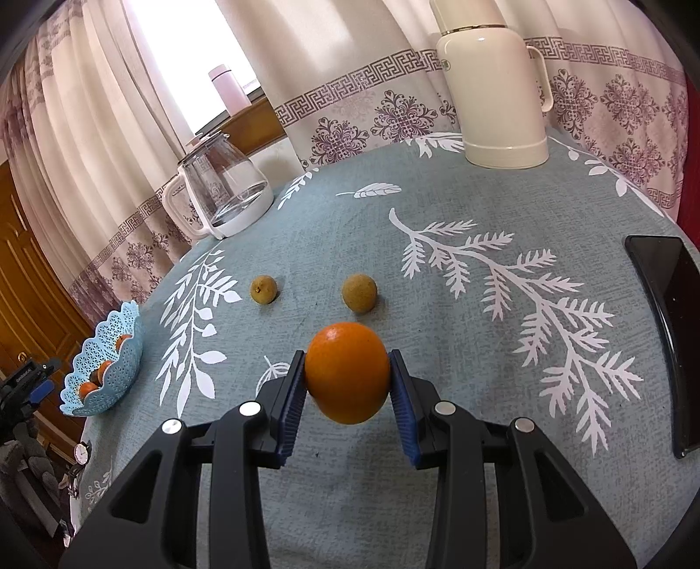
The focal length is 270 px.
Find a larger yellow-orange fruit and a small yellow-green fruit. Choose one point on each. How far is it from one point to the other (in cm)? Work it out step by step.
Larger yellow-orange fruit: at (346, 366), depth ≈ 9.7 cm
Small yellow-green fruit: at (358, 291), depth ≈ 18.6 cm
Gap across the image ≈ 2.8 cm
Depth gap = 18.6 − 9.7 = 8.9 cm
Distance = √(gap across the image² + depth gap²) = √(2.8² + 8.9²) = 9.3 cm
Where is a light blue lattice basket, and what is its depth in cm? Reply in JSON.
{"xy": [122, 324], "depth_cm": 33.0}
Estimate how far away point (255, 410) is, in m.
0.073
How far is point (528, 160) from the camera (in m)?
0.246
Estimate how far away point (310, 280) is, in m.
0.250
